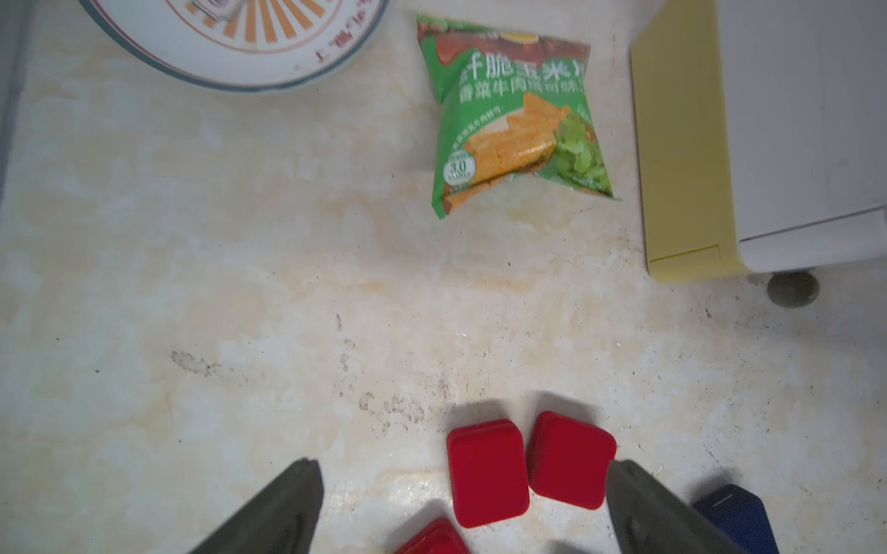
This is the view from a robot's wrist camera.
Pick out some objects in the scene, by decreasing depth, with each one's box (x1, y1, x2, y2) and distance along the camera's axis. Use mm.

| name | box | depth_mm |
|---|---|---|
| dark blue block | [693, 484, 778, 554] | 242 |
| red block | [528, 411, 617, 510] | 222 |
| red block | [447, 419, 529, 528] | 210 |
| white plate | [80, 0, 389, 92] | 209 |
| green snack bag | [417, 15, 613, 219] | 191 |

